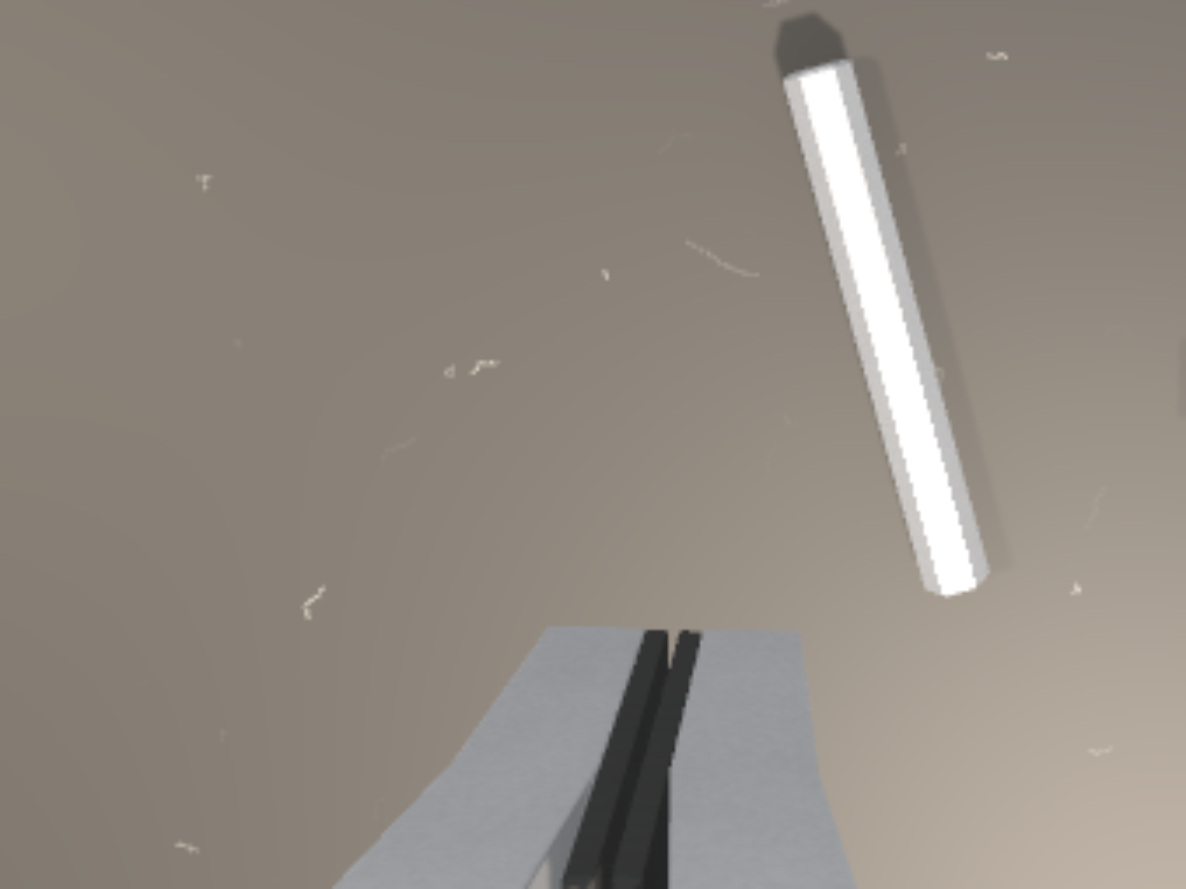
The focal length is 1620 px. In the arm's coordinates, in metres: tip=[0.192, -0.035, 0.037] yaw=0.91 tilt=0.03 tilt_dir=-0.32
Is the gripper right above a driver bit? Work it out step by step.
Driver bit: pixel (886, 327)
Going straight down, the gripper lands at: (735, 403)
Offset right in the image: about 0.021 m
Offset up in the image: about 0.014 m
Image right, in the arm's axes = (cos(yaw), sin(yaw)) = (cos(0.91), sin(0.91)) = (0.614, 0.790)
Image up, in the arm's axes = (-sin(yaw), cos(yaw)) = (-0.790, 0.614)
Move = offset right * image right + offset up * image up = 0.021 * (0.614, 0.790) + 0.014 * (-0.790, 0.614) = (0.002, 0.025) m
Target = tip + move = (0.192, -0.035) + (0.002, 0.025) = (0.194, -0.010) m
Distance to move = sqrt(0.002^2 + 0.025^2) = 0.025 m
Lined up (within 0.02 m)? 0.025 >= 0.02, so no
